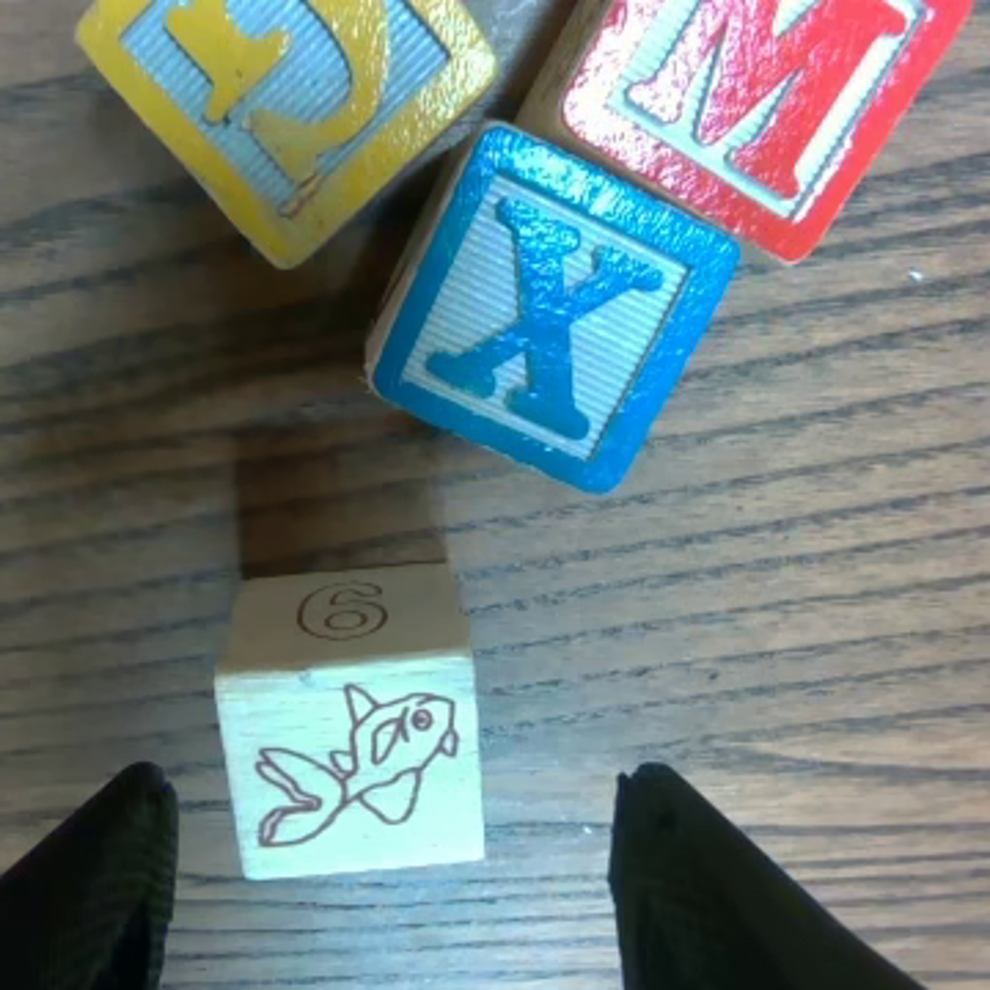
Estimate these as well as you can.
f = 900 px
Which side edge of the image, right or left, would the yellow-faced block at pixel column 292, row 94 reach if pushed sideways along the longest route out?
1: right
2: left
1

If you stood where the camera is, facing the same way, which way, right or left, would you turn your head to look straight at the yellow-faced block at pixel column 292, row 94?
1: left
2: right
1

